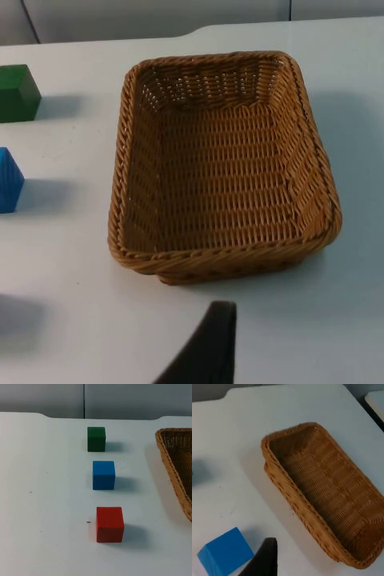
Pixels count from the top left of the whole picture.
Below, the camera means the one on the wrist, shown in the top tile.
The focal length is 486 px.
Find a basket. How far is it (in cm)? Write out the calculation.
Position in the image: (132, 184)
Edge pixels: (113, 178), (326, 152)
Size in the image = sqrt((326 - 113)^2 + (178 - 152)^2) = 215 px
Actual size ≈ 19.9 cm
Depth = focal length * actual size / size in the image = 486 * 19.9 / 215 = 45.0 cm
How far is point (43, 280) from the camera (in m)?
0.455
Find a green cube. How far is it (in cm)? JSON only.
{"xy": [17, 91], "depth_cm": 57.8}
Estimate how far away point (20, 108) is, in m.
0.595
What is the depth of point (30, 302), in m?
0.440
